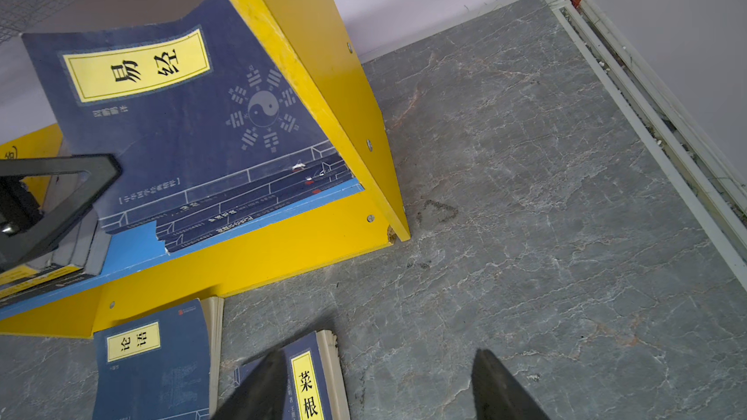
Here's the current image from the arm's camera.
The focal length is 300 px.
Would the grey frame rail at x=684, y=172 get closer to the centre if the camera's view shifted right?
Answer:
yes
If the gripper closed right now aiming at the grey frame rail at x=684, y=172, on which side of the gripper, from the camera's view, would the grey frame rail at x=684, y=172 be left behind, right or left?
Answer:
right
